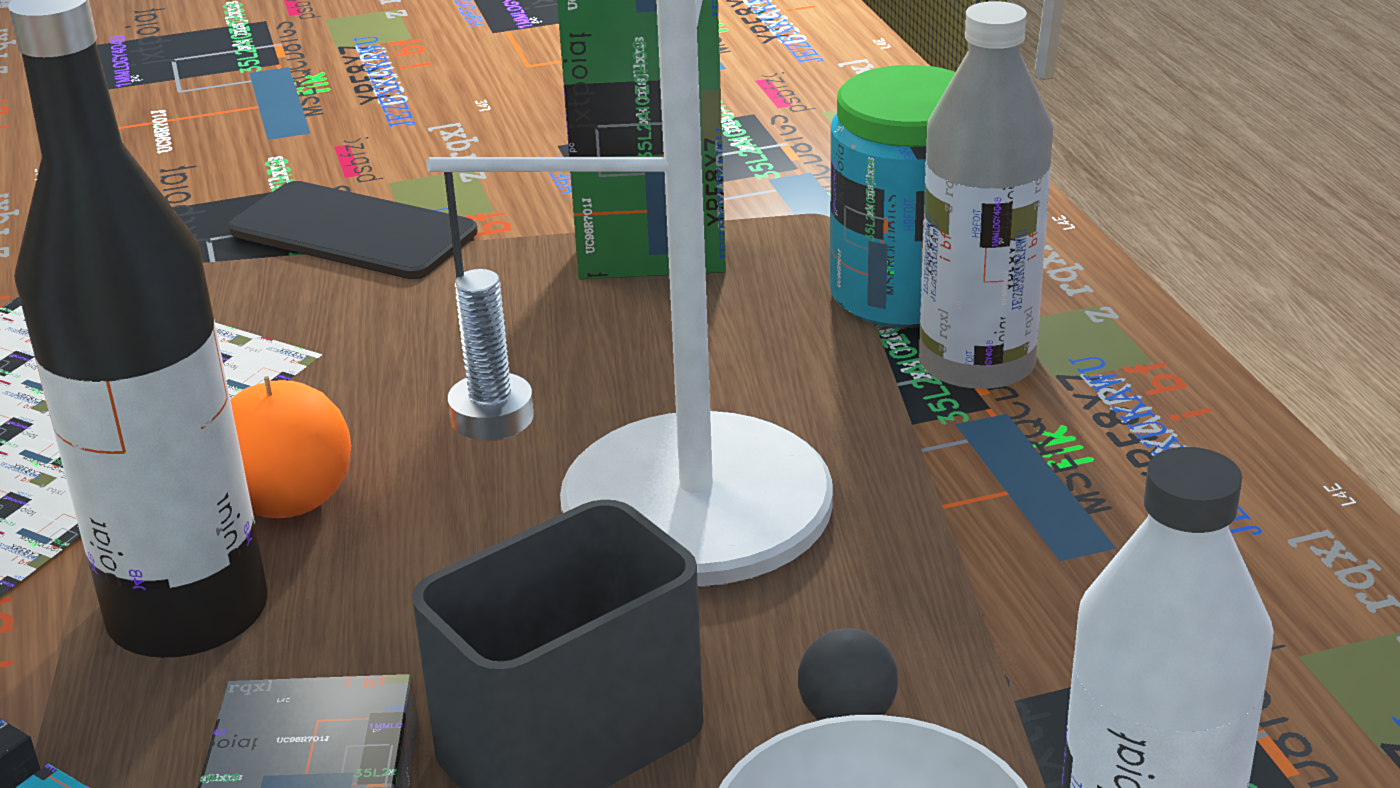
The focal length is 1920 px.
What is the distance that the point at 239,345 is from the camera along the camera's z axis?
3.628 ft

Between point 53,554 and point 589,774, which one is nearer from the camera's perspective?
point 589,774

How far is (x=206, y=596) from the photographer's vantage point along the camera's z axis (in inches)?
34.06

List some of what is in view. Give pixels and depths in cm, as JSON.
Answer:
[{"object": "phone", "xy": [352, 229], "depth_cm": 120.4}, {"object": "bolt", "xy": [488, 378], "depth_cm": 85.5}]

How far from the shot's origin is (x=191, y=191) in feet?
4.20

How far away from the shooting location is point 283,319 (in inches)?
44.47

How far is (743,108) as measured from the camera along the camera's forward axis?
1360 mm

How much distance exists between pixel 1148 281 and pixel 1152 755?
21.13 inches

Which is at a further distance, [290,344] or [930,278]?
[290,344]

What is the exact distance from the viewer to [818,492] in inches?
37.14

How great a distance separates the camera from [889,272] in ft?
3.52

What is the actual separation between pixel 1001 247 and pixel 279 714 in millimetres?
440

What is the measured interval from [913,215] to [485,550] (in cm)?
36.7

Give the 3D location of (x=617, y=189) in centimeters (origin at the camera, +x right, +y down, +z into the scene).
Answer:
(-4.8, -12.0, 112.5)

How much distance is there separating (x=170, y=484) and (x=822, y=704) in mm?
295

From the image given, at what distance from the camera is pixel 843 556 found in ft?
3.03

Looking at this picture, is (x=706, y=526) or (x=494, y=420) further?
(x=706, y=526)

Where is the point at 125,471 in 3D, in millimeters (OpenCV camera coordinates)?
(-245, 33, 819)
